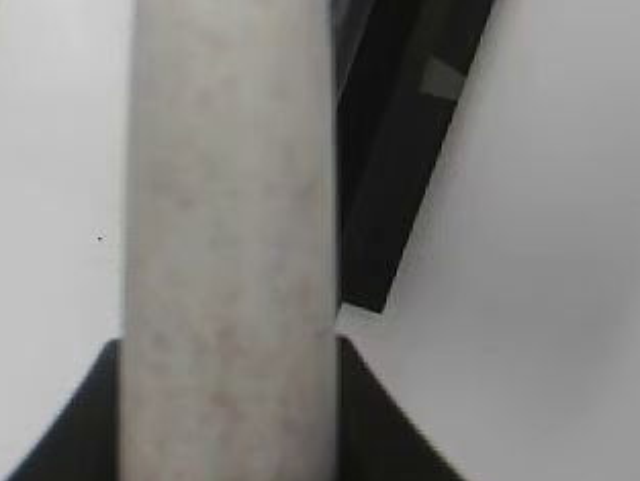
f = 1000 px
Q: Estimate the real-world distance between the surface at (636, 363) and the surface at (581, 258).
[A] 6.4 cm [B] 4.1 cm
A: B
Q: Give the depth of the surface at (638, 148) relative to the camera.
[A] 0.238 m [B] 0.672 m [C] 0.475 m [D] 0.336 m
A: D
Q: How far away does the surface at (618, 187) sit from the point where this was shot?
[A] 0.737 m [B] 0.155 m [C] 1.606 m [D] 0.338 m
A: D
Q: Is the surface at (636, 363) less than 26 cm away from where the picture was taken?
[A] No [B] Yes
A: A
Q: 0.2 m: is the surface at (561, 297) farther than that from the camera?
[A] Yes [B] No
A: A
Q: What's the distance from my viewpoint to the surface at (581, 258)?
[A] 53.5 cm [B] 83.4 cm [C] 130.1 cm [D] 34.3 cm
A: D
